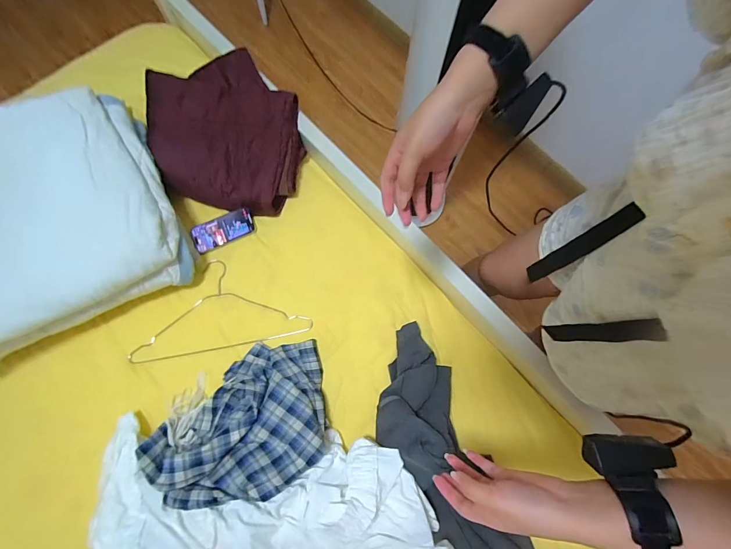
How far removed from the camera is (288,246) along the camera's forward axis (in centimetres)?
82.2

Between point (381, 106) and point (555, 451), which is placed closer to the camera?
point (555, 451)

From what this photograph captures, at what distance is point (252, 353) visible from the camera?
72.9 centimetres

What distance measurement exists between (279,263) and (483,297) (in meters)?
0.47

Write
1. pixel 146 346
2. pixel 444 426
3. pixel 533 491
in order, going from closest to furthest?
pixel 533 491
pixel 444 426
pixel 146 346

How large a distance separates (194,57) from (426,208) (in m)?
1.05

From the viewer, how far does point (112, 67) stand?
94.8cm

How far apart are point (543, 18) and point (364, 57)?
1701 millimetres

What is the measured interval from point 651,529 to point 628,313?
0.752ft

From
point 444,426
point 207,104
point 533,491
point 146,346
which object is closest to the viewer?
point 533,491

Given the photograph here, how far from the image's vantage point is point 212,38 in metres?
1.04

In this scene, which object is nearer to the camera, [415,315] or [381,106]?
[415,315]

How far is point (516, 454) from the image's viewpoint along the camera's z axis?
69.2cm

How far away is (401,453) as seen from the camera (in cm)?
63.5

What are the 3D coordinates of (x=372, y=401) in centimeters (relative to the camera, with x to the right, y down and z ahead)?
(1.4, 26.5, 72.2)

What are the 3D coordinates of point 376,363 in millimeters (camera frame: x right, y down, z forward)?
(24, 188, 730)

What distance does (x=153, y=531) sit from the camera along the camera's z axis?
2.005 ft

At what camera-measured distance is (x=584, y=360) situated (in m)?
0.56

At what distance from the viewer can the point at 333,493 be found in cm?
61.0

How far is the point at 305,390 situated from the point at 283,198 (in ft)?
1.52

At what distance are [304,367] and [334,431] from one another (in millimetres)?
143

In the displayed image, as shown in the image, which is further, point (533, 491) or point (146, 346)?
point (146, 346)

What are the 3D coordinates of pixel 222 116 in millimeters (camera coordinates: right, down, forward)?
(-339, -375, 821)
